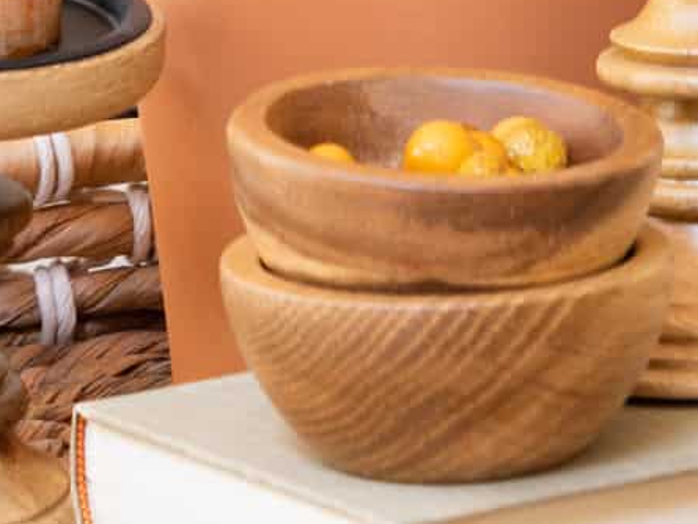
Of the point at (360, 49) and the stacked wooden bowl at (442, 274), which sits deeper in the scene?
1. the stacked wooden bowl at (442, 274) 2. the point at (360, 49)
2.

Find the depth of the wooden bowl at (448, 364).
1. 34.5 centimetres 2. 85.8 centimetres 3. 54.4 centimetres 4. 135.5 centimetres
2.

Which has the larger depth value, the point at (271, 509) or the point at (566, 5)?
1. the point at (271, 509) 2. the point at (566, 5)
2.

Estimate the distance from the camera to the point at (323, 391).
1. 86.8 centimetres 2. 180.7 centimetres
1.

